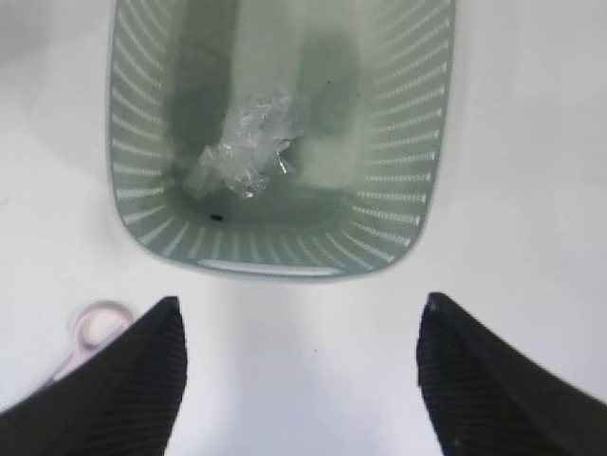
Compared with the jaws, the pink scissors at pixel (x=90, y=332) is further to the left in the image.
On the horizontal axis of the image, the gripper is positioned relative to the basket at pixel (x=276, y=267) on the right.
